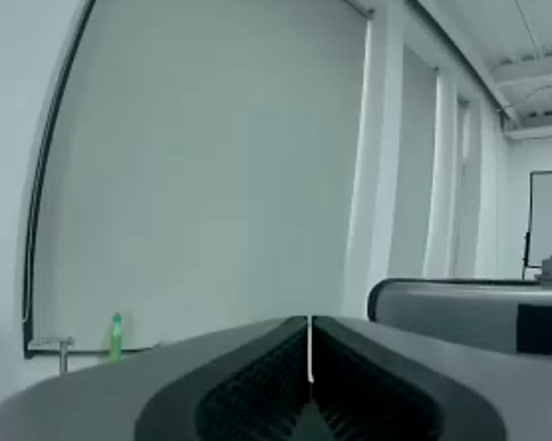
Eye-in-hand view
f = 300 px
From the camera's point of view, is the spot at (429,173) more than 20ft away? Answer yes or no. No.
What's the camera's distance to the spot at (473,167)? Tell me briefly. Looks like 8.8ft.
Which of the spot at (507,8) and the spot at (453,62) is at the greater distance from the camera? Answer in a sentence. That's the spot at (453,62).
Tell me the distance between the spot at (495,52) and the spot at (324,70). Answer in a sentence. My estimate is 7.1ft.
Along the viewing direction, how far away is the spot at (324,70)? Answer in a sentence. Its depth is about 5.1ft.
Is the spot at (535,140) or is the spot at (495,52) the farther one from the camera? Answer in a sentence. The spot at (535,140) is deeper.
